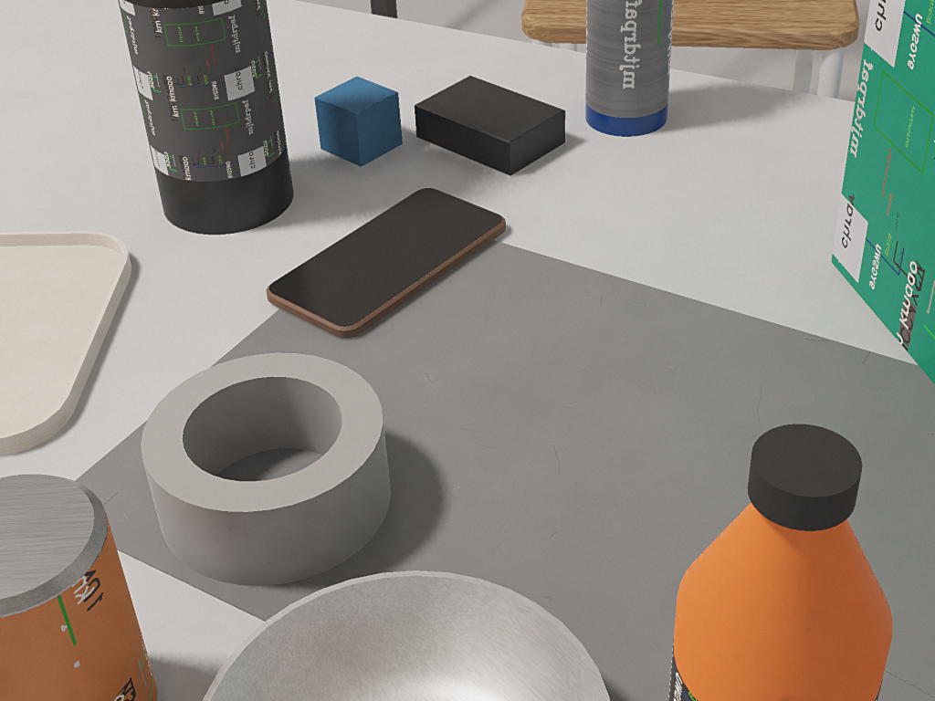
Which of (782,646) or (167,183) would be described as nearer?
(782,646)

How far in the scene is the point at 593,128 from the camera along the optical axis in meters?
0.949

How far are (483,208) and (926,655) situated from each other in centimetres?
40.9

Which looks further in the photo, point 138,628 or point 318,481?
point 318,481

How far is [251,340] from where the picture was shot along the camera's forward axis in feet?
2.509

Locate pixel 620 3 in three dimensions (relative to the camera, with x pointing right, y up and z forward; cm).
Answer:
(10.2, 23.1, 87.9)

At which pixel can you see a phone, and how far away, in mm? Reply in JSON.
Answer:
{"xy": [385, 262], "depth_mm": 808}

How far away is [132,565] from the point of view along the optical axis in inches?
24.74

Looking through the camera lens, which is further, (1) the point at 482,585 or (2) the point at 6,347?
(2) the point at 6,347

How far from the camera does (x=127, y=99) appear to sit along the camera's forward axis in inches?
40.17

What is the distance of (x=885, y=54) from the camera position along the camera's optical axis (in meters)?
0.694

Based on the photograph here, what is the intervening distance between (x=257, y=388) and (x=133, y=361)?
0.414ft

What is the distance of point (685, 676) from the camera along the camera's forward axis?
0.407 meters

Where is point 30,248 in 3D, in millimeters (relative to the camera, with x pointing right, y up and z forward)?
(-281, 65, 850)

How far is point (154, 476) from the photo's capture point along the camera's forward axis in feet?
1.983

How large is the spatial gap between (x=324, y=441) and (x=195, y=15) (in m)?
0.272

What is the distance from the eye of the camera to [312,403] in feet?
2.176

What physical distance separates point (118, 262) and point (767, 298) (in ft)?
1.316
